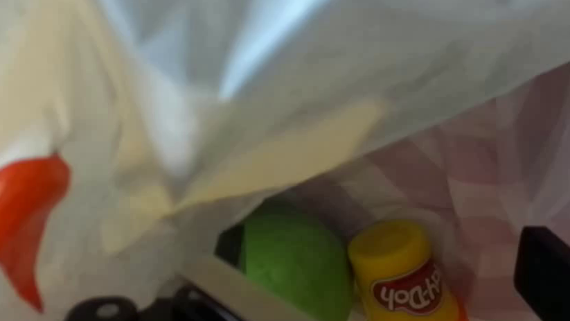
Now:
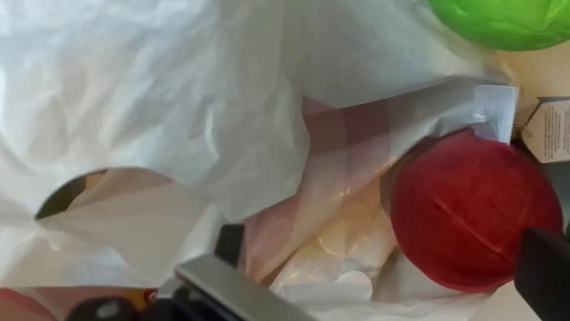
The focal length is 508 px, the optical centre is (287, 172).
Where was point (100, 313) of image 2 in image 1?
on the gripper
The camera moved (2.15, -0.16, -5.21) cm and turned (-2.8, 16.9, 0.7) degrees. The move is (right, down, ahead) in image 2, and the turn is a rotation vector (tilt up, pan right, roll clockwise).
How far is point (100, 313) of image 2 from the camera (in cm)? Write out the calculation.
Same point in image 1: it moves with the camera, so can't triangulate
Depth ≈ 10.2 cm
